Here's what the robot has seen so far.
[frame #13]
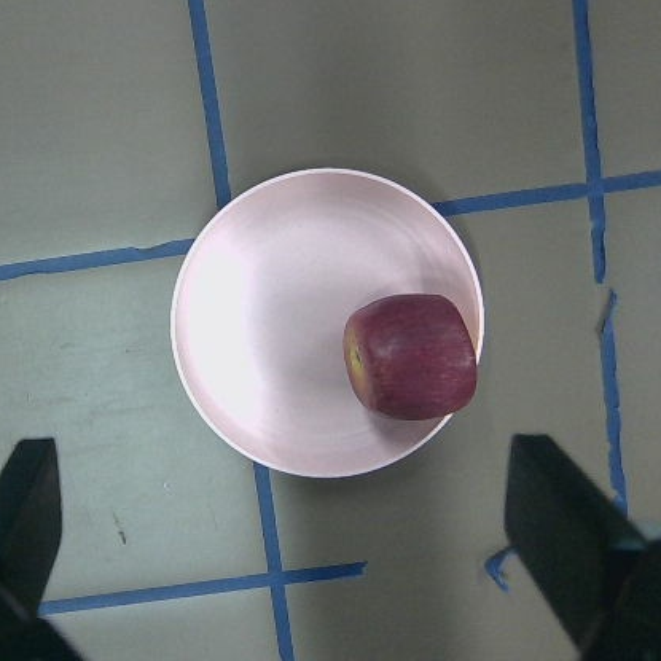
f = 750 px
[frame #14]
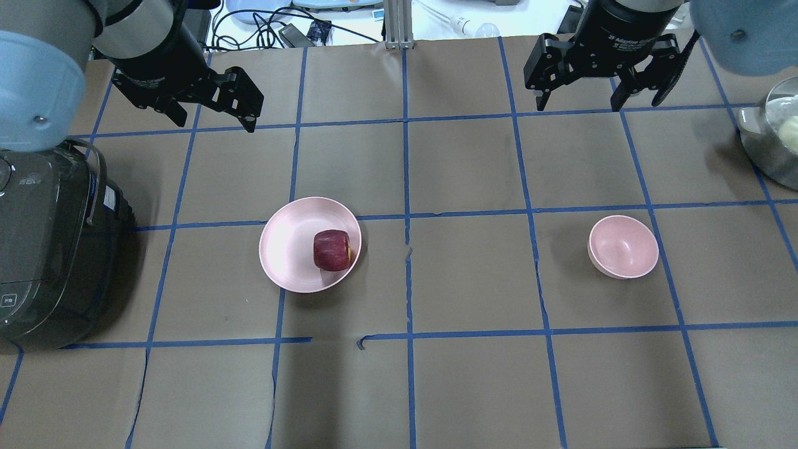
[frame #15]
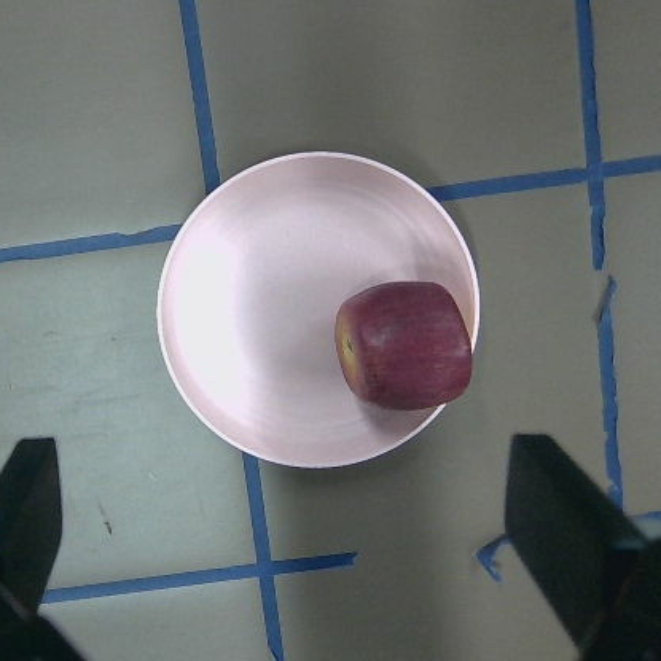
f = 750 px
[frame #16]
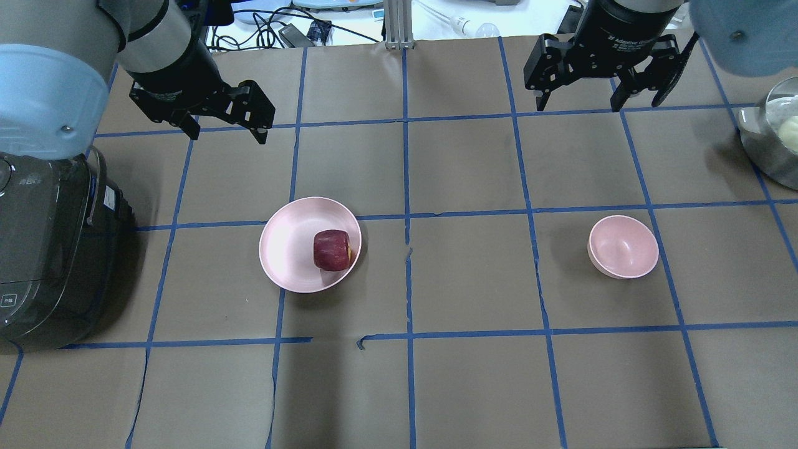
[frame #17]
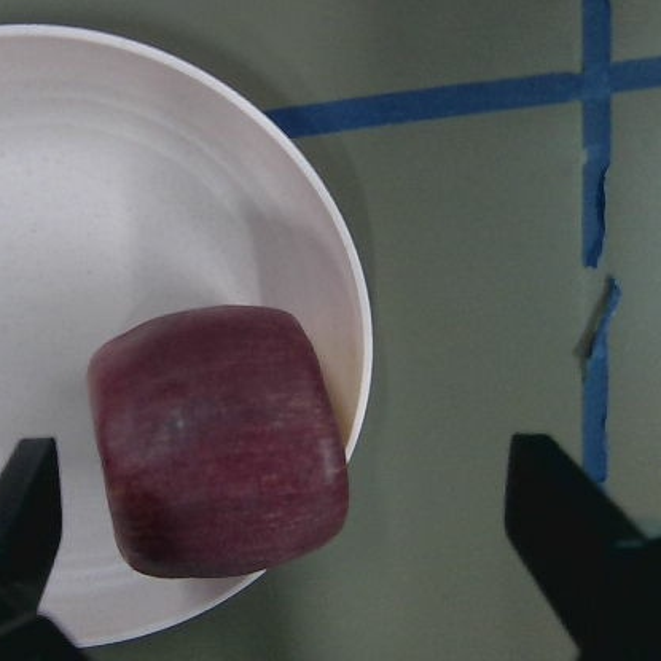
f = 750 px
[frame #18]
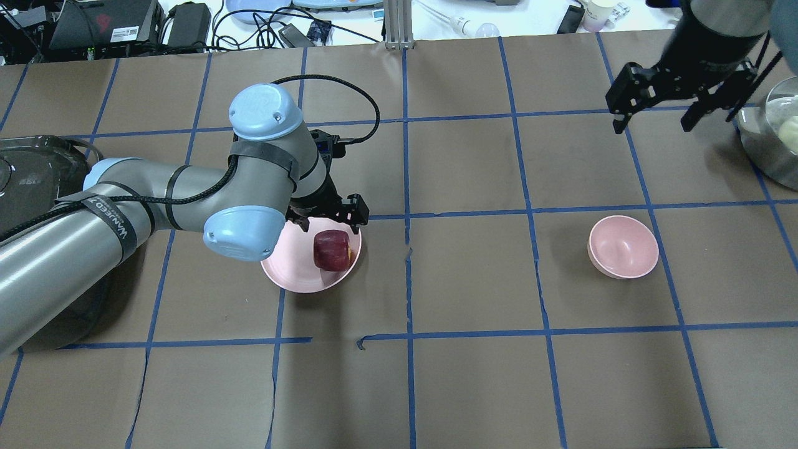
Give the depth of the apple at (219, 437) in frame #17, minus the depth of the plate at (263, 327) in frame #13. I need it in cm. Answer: -31.2
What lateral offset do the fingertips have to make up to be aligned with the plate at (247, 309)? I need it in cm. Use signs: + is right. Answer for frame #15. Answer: -0.6
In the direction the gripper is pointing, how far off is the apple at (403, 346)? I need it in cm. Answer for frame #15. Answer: 24.6
